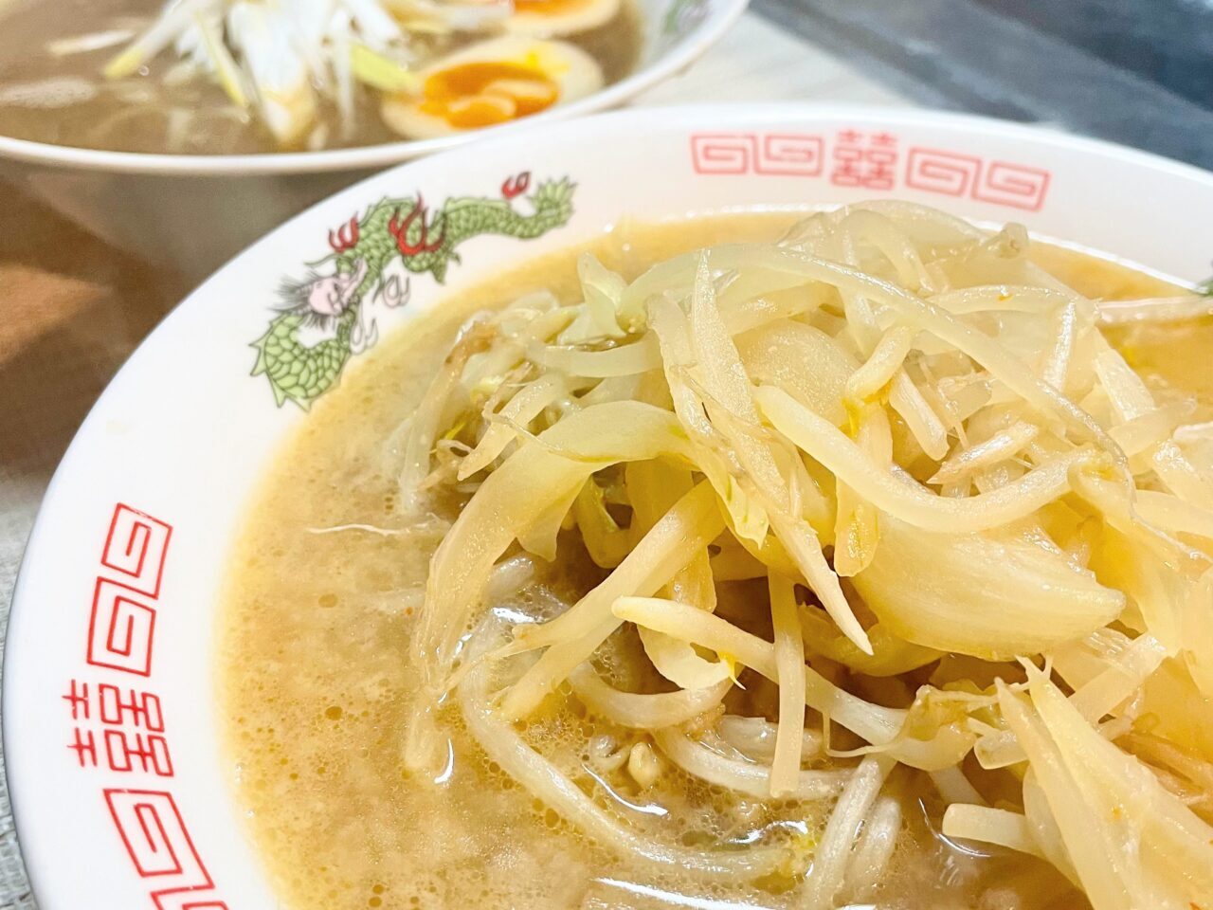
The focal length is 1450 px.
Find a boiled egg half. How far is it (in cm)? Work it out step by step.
Location: (493, 86)
Edges: (384, 116), (594, 60)
Apparent size = √((594 - 384)² + (116 - 60)²) = 217 px
True size ≈ 5.3 cm
Distance from the camera = focal length · true size / apparent size = 1450 · 5.3 / 217 = 35.4 cm
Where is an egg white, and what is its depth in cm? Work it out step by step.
Location: (497, 50)
Edges: (380, 111), (588, 55)
Apparent size = √((588 - 380)² + (111 - 55)²) = 215 px
True size ≈ 5.3 cm
Distance from the camera = focal length · true size / apparent size = 1450 · 5.3 / 215 = 35.7 cm
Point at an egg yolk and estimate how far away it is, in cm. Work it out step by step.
Location: (486, 94)
Edges: (423, 99), (558, 89)
Apparent size = √((558 - 423)² + (99 - 89)²) = 135 px
True size ≈ 3.3 cm
Distance from the camera = focal length · true size / apparent size = 1450 · 3.3 / 135 = 35.4 cm
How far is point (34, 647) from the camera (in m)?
0.20
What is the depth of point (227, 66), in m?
0.35
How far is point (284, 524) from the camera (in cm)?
24.0
